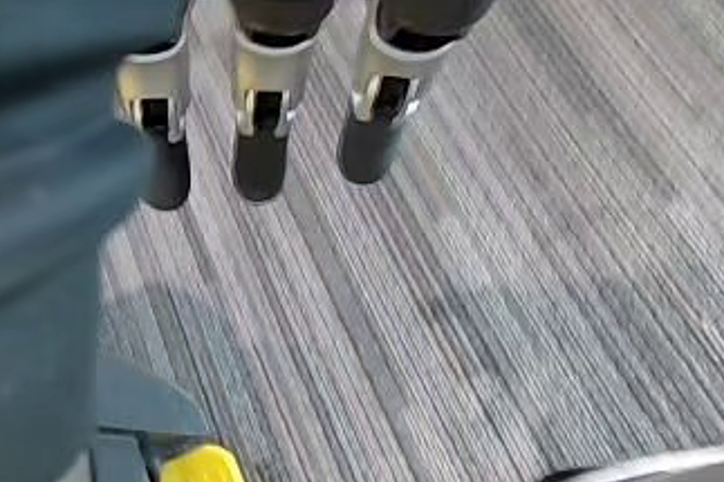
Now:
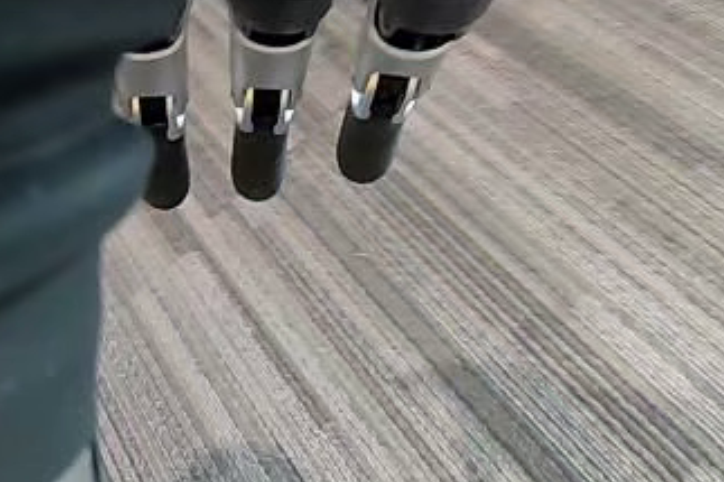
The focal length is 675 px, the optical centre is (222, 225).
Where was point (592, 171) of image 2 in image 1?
[494, 97]
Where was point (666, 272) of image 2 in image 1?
[519, 203]
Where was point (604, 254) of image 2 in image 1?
[475, 176]
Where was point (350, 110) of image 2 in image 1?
on the gripper
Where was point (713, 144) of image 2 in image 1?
[607, 95]
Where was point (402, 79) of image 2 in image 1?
on the gripper
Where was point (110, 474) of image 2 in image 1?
hidden
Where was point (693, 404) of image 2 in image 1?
[496, 318]
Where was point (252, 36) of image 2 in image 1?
on the gripper
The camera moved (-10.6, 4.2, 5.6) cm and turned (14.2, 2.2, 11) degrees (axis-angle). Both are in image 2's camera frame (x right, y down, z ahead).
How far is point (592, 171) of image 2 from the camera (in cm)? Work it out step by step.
Match in image 1: (494, 97)
Lens distortion: small
Corrected for the turn = (494, 97) rotated by (-14.2, -2.2, -11) degrees = (446, 220)
Disparity in x = 446 − 592 = -146 px
Pixels from centre = 446 − 222 = 224 px
Depth = (focal length × move right − pixels from centre × move ahead) ÷ disparity = (675 × (-10.6) − 224 × 5.6) ÷ (-146) = (-7155 − 1254.4) ÷ (-146) = -8409.4 ÷ (-146) = 57.6 cm
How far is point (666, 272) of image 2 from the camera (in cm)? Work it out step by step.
Match in image 1: (519, 203)
Lens distortion: small
Corrected for the turn = (519, 203) rotated by (-14.2, -2.2, -11) degrees = (499, 316)
Disparity in x = 499 − 666 = -167 px
Pixels from centre = 499 − 222 = 277 px
Depth = (focal length × move right − pixels from centre × move ahead) ÷ disparity = (675 × (-10.6) − 277 × 5.6) ÷ (-167) = (-7155 − 1551.2) ÷ (-167) = -8706.2 ÷ (-167) = 52.1 cm
